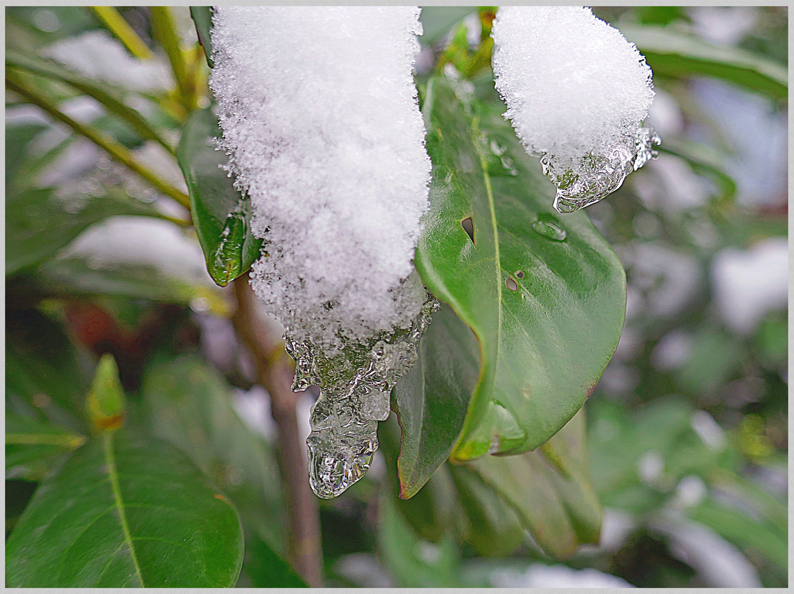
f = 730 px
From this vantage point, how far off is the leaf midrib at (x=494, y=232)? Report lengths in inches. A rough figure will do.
Approx. 4 inches
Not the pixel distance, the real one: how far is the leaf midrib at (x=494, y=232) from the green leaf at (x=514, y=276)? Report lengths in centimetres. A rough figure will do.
Approx. 1 centimetre
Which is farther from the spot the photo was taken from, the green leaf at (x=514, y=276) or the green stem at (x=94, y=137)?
The green stem
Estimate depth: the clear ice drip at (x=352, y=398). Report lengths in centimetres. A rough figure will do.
Approx. 11 centimetres
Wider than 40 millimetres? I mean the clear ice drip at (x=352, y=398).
No
